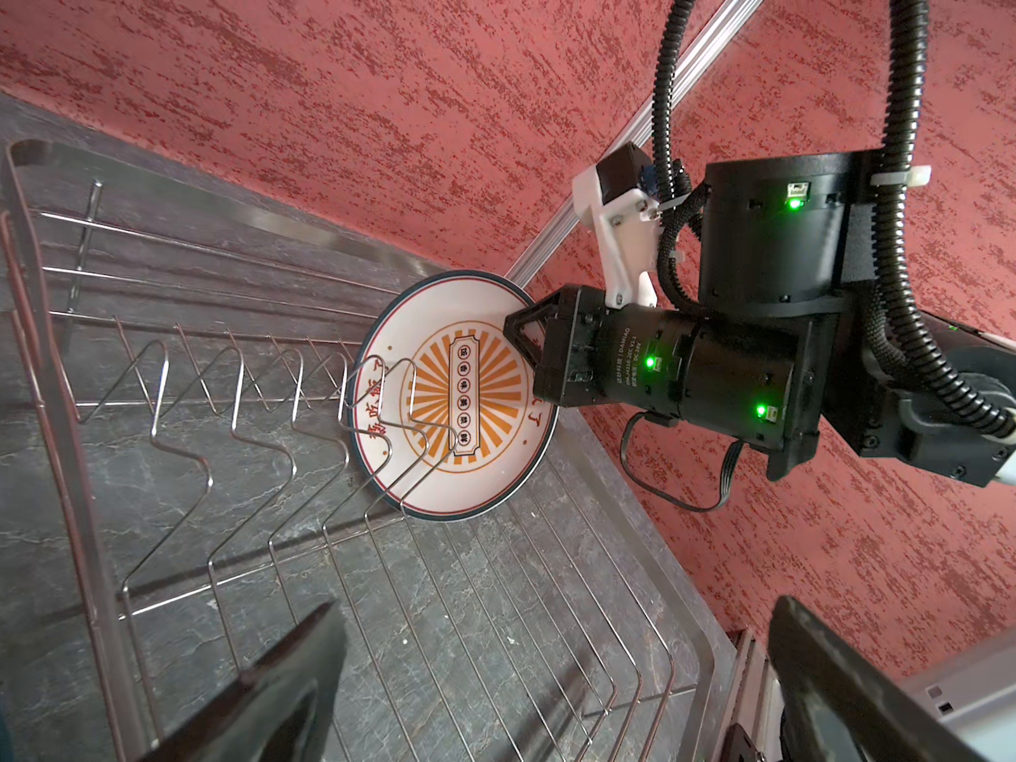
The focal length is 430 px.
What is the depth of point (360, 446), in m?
0.34
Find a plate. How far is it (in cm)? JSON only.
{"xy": [454, 427], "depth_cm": 33.1}
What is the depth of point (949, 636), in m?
0.56
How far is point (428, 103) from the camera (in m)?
0.55
